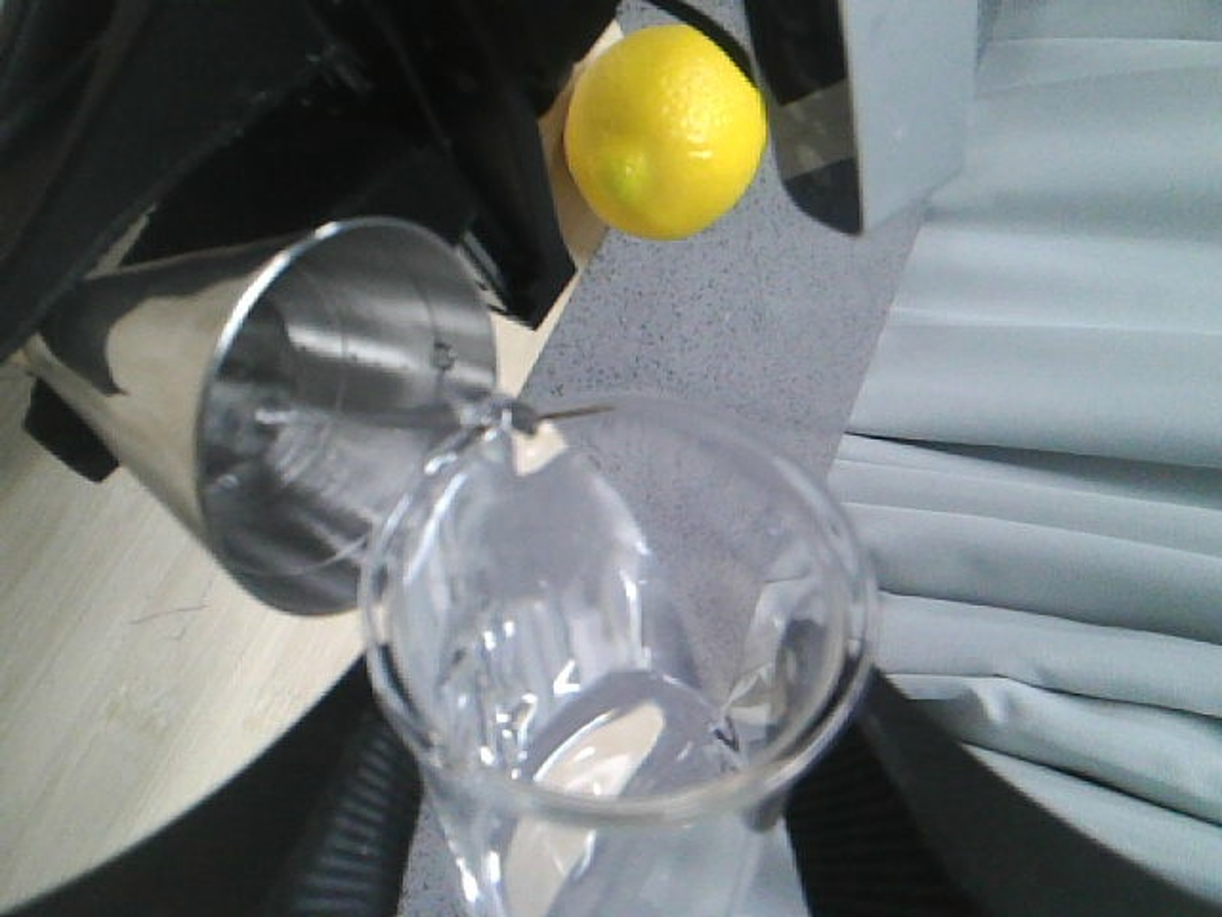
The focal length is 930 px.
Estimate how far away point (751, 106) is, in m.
0.298
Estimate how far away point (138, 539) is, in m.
0.225
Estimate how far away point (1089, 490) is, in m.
0.572
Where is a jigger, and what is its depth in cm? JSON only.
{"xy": [273, 383], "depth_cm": 11.8}
